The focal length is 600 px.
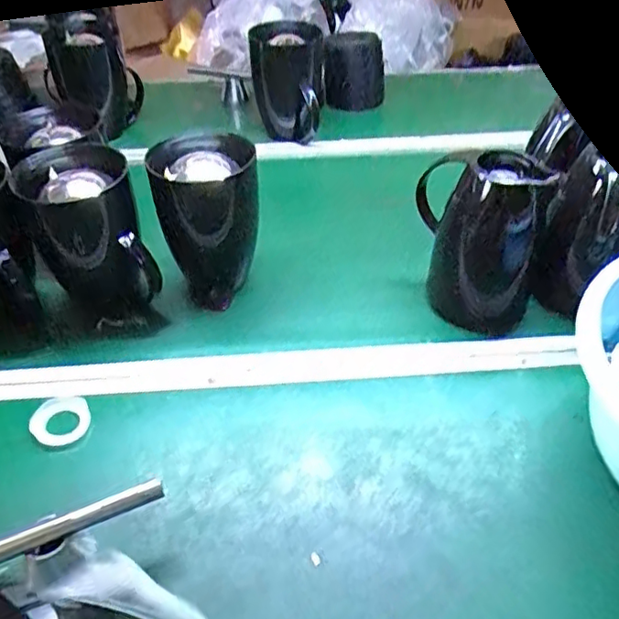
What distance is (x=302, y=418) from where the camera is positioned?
652mm

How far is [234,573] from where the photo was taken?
521mm

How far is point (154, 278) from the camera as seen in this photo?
758mm

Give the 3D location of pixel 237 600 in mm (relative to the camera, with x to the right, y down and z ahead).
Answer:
(-61, 246, 506)

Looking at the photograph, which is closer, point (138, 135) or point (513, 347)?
point (513, 347)

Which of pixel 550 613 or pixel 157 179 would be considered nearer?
pixel 550 613

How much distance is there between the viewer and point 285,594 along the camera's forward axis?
50.8cm

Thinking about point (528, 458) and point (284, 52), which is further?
point (284, 52)

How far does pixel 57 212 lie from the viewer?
672 millimetres

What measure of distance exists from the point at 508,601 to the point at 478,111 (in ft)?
3.896

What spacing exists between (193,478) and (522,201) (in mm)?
460

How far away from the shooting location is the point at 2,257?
27.57 inches

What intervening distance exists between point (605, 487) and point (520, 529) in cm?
10.5

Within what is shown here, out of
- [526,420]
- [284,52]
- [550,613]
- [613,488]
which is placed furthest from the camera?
[284,52]

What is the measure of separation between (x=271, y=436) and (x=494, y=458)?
0.756ft

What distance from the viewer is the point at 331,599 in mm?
503

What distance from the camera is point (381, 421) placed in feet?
2.083

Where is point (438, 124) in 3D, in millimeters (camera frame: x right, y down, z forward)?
(303, -436, 1406)

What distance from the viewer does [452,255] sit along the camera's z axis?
2.396 feet

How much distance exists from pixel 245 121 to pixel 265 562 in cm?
100.9

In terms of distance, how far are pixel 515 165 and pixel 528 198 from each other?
1.64 inches

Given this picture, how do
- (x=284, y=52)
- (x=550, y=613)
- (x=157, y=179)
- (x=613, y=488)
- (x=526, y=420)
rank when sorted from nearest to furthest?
(x=550, y=613) → (x=613, y=488) → (x=526, y=420) → (x=157, y=179) → (x=284, y=52)

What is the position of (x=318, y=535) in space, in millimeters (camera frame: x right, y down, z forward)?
(8, 208, 550)
